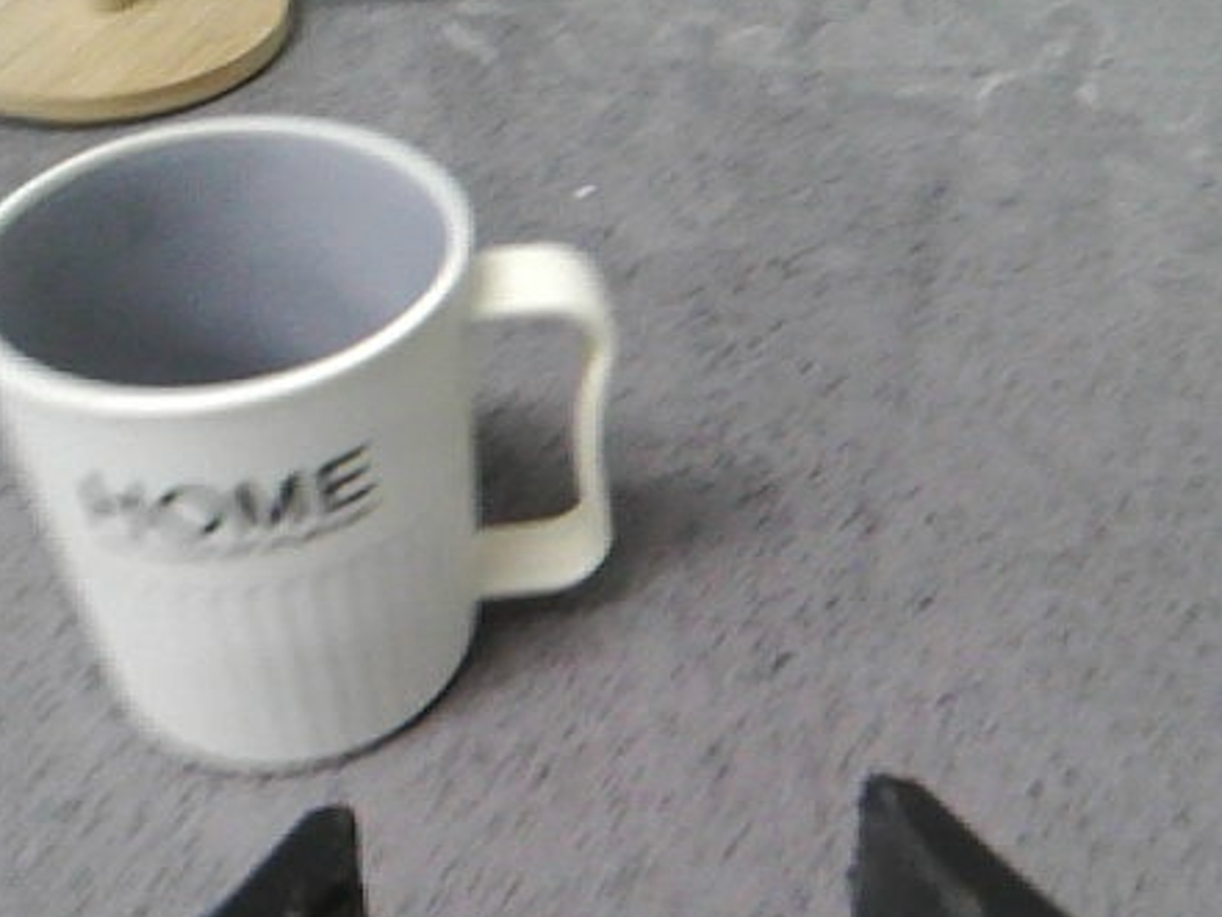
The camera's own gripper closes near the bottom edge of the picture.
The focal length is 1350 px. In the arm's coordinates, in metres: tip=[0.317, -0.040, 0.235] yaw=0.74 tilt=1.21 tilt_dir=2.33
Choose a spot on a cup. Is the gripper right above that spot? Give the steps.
Cup: pixel (211, 319)
Going straight down, the gripper lands: below the image
Gap right in the image ≈ -0.077 m
Gap up in the image ≈ 0.159 m
Image right, in the arm's axes = (cos(yaw), sin(yaw)) = (cos(0.74), sin(0.74)) = (0.738, 0.674)
Image up, in the arm's axes = (-sin(yaw), cos(yaw)) = (-0.674, 0.738)
Move = gap right × image right + gap up × image up = -0.077 × (0.738, 0.674) + 0.159 × (-0.674, 0.738) = (-0.164, 0.065) m
Target = tip + move = (0.317, -0.040) + (-0.164, 0.065) = (0.153, 0.025) m
Length of the move = √((-0.164)² + 0.065²) = 0.176 m
Lined up (within 0.02 m)? 0.176 ≥ 0.02, so no
